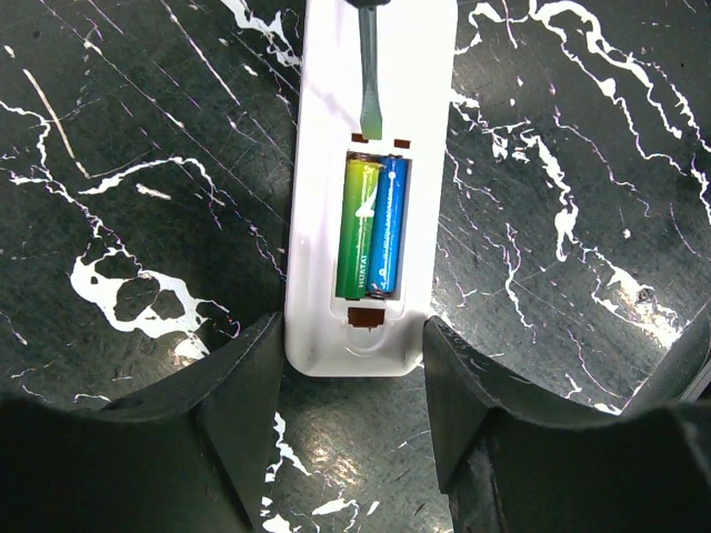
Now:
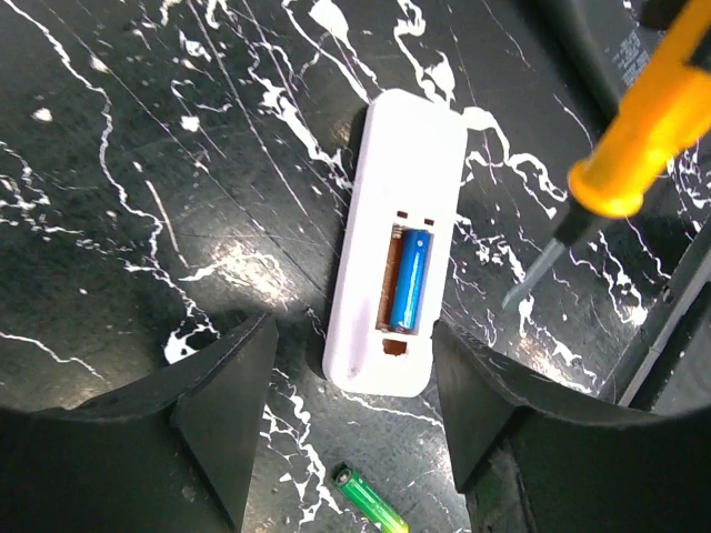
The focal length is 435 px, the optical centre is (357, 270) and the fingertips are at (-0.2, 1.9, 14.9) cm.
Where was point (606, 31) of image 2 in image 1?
out of view
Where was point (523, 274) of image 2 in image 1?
[561, 175]
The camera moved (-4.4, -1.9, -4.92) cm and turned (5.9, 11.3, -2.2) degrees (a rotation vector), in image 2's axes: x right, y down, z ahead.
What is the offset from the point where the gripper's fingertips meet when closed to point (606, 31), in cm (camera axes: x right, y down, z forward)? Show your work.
Match in image 1: out of view, so can't triangulate
Depth by eye ≈ 24.0 cm
Right of the camera ≈ 13.9 cm
Down from the camera ≈ -13.4 cm
From the fingertips = (right, down, depth) − fingertips = (13.9, -13.4, 24.0) − (-0.2, 1.9, 14.9) = (14.1, -15.3, 9.1) cm
Between the fingers? no
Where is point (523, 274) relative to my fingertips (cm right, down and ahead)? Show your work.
Match in image 1: (561, 175)
Lens distortion: small
With the camera's turn undone = (561, 175) rotated by (-5.9, -11.3, 2.2) degrees = (464, 232)
Disparity in x = 464 − 523 = -59 px
Pixels from centre = 464 − 357 = 107 px
Depth = (focal length × move right − pixels from centre × move ahead) ÷ disparity = (435 × (-4.4) − 107 × (-4.92)) ÷ (-59) = (-1914 − (-526.44)) ÷ (-59) = -1387.56 ÷ (-59) = 23.5 cm
Right of the camera = (x − centre x) × depth ÷ focal length = (523 − 357) × 23.5 ÷ 435 = 9.0 cm
Down from the camera = (y − centre y) × depth ÷ focal length = (274 − 270) × 23.5 ÷ 435 = 0.2 cm
From the fingertips = (right, down, depth) − fingertips = (9.0, 0.2, 23.5) − (-0.2, 1.9, 14.9) = (9.2, -1.7, 8.6) cm
Between the fingers? no
